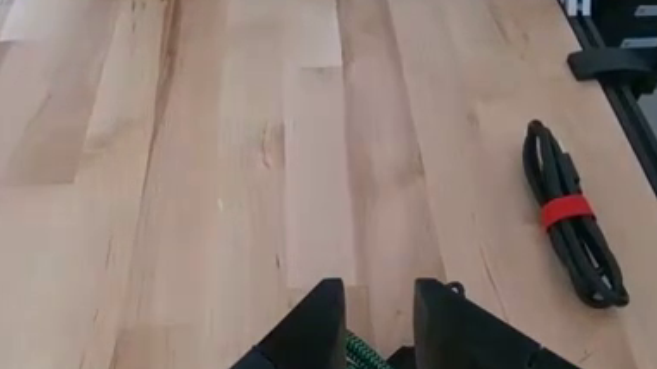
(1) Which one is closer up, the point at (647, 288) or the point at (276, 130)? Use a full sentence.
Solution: Of the point at (647, 288) and the point at (276, 130), the lower depth value goes to the point at (647, 288).
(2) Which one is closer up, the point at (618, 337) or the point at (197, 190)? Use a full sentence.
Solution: Of the point at (618, 337) and the point at (197, 190), the one in front from the camera's view is the point at (618, 337).
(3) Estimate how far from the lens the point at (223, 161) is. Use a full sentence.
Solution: The estimated depth of the point at (223, 161) from the camera is 37.8 centimetres.
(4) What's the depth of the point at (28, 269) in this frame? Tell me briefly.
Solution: The point at (28, 269) is at a depth of 32.6 centimetres.
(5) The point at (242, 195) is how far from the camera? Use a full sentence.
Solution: The camera's distance to the point at (242, 195) comes out to 36.1 centimetres.
